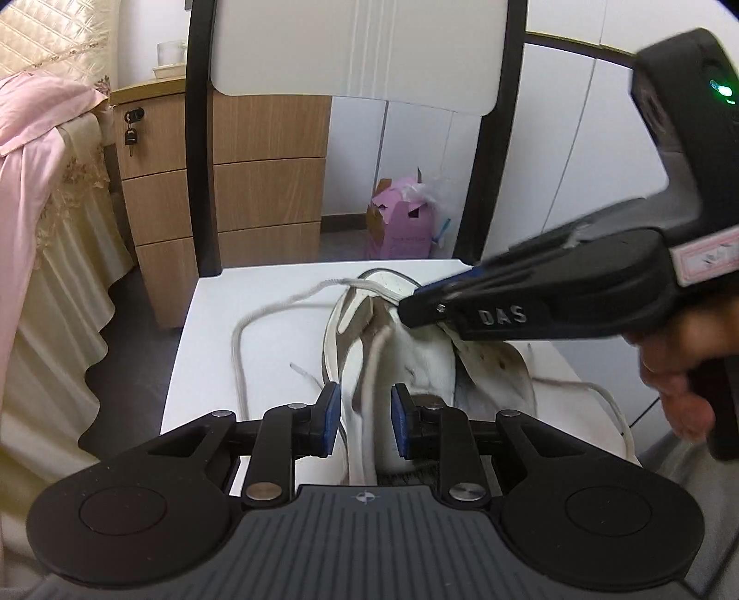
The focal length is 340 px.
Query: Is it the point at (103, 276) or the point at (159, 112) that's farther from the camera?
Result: The point at (103, 276)
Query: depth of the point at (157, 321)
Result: 0.718 m
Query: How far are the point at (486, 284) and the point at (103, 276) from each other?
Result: 0.807 m
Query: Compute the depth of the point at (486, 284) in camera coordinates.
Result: 0.124 m
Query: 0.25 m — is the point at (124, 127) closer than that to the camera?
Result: No
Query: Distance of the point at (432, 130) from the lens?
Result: 0.825 m
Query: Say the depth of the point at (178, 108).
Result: 0.456 m
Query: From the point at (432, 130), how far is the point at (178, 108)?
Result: 0.633 m
